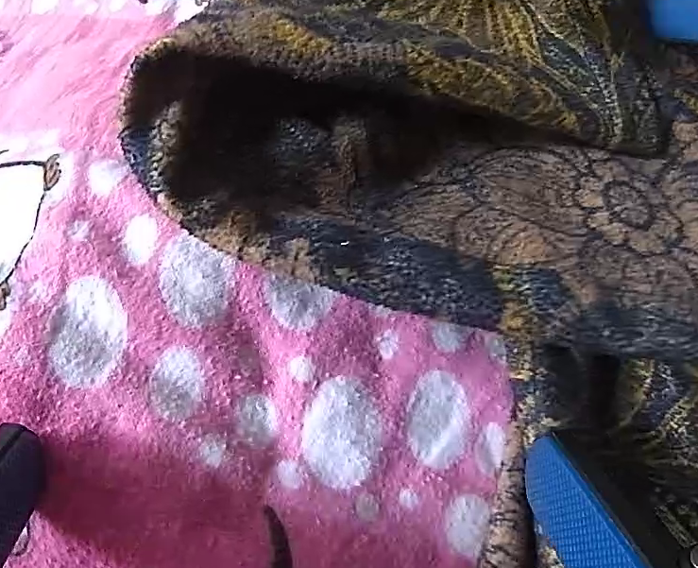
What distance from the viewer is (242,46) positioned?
11.4 centimetres

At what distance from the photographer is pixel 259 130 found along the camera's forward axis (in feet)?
0.434

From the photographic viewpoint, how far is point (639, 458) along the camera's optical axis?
0.131m

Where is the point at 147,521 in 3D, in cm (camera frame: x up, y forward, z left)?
(-4.8, 10.5, 3.9)

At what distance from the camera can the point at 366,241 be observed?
12.0cm

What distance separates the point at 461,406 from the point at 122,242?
89 mm

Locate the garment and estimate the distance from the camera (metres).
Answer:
(623, 189), 0.140 metres

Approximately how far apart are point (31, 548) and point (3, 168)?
0.323 ft

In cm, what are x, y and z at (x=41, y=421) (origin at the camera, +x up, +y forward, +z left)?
(-2.9, 10.6, 6.3)

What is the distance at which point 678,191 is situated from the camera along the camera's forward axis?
0.463 ft

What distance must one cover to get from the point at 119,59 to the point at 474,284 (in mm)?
137

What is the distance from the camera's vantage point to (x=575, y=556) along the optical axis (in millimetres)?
90

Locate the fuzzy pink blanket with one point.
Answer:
(142,397)

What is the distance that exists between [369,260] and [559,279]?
41mm

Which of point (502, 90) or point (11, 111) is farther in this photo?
point (11, 111)

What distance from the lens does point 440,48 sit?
130mm

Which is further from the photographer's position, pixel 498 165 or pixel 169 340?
pixel 498 165

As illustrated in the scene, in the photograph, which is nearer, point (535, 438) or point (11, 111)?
point (535, 438)

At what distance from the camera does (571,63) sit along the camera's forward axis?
0.149 metres
